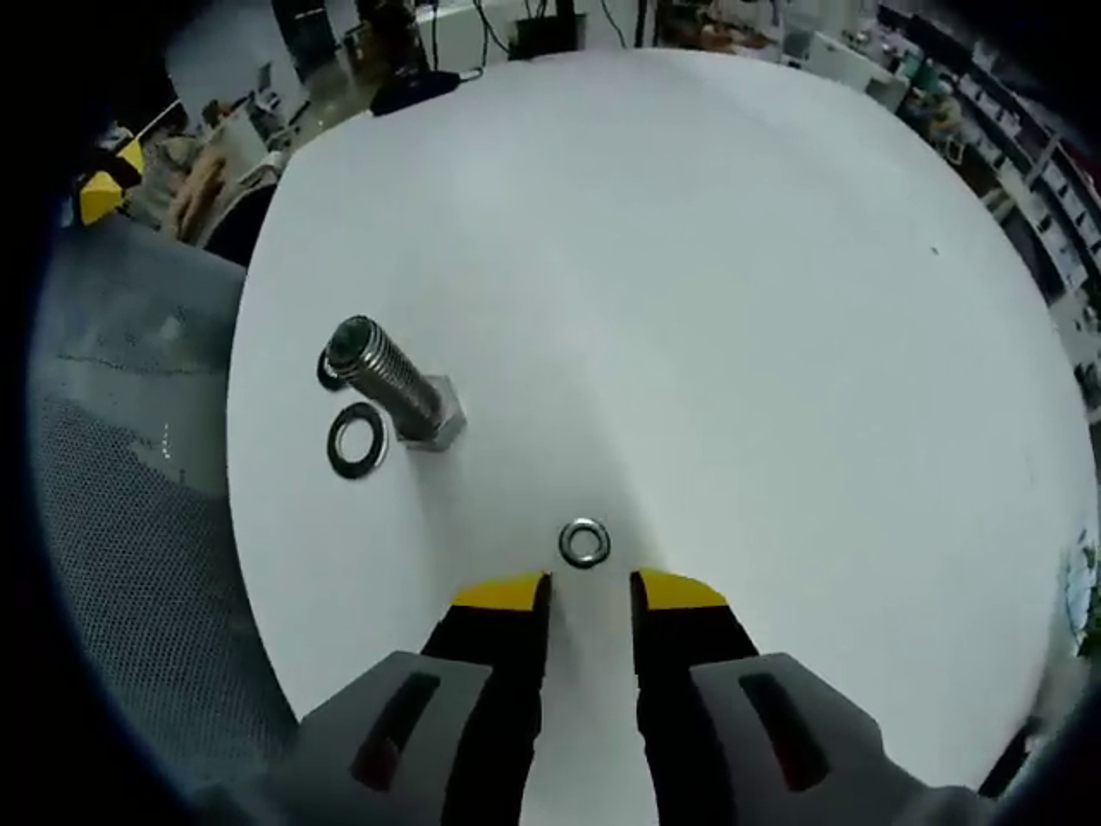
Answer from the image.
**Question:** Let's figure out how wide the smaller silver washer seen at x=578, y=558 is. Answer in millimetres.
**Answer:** around 19 mm

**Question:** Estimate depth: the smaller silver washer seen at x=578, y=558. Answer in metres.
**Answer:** around 0.130 m

